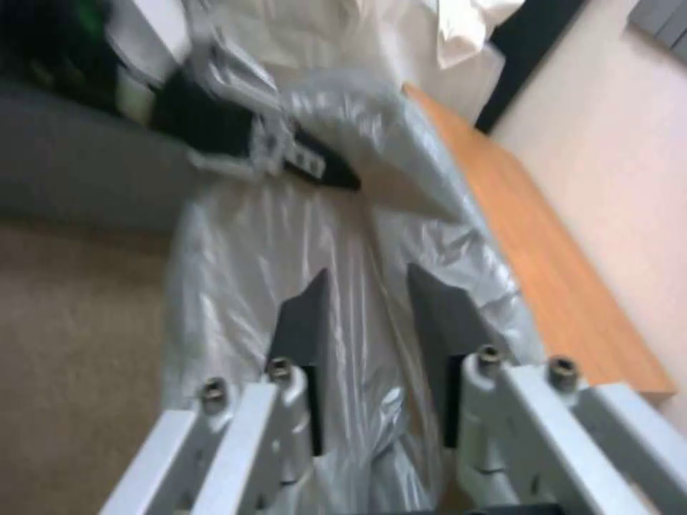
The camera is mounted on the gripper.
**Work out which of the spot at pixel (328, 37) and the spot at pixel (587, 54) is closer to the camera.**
spot at pixel (328, 37)

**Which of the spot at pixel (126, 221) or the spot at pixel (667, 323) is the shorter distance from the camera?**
spot at pixel (667, 323)

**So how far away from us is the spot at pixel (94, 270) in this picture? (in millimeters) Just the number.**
588

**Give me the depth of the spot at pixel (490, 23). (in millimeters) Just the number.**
631

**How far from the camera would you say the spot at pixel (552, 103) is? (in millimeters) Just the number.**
667

